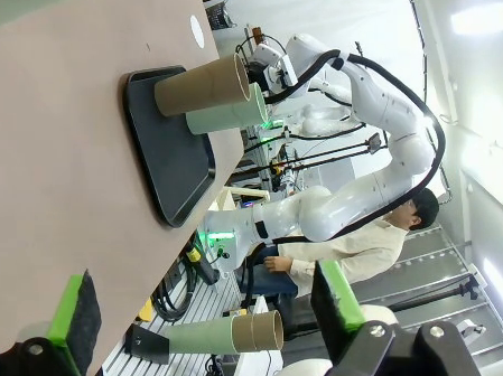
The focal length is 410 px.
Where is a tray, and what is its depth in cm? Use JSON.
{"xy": [177, 163], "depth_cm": 73.6}
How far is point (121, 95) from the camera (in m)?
0.600
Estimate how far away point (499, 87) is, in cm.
257.2
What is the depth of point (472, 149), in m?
3.299
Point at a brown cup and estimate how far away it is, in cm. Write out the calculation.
Location: (217, 83)
Opposite edges: (197, 68), (205, 107)
Apparent span = √((205 − 197)² + (107 − 68)²) = 40 px
True span ≈ 6.9 cm
Distance = focal length × true span ÷ apparent span = 410 × 6.9 ÷ 40 = 70.7 cm
